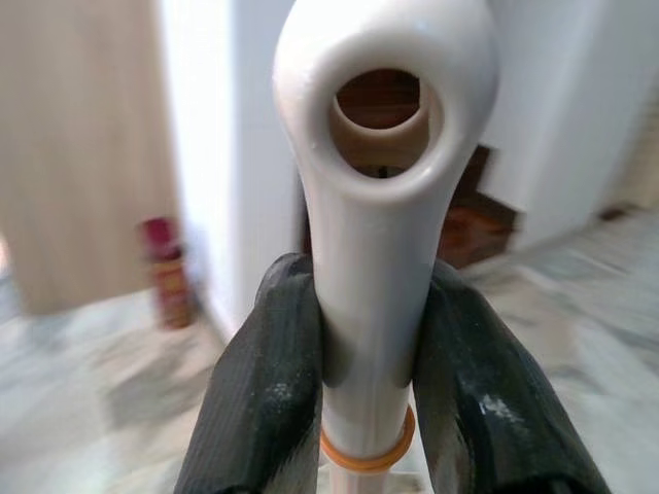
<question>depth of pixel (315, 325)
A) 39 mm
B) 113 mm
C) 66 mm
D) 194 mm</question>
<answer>C)</answer>
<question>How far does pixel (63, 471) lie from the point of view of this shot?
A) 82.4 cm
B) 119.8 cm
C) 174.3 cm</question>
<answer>A)</answer>
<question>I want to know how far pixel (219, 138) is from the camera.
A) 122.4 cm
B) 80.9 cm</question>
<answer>B)</answer>
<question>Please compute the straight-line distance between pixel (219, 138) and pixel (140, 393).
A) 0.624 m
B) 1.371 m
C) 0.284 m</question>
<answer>A)</answer>
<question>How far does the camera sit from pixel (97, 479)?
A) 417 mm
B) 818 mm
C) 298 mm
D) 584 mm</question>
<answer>B)</answer>
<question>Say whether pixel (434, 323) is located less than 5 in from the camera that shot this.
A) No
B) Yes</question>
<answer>B)</answer>
